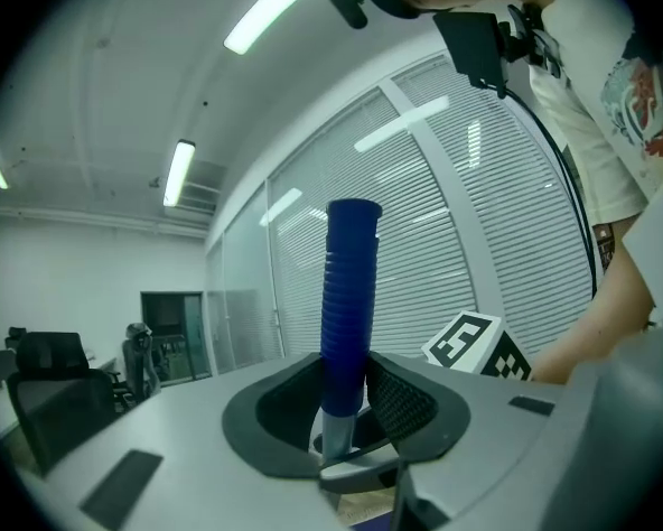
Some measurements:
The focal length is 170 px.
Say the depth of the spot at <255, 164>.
1.72 meters, roughly.

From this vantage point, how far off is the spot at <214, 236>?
It's 2.56 meters away.

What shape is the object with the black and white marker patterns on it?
Like a cube or box

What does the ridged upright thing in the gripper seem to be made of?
It looks like it's made of blue rubber or soft plastic.

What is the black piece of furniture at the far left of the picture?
An office chair

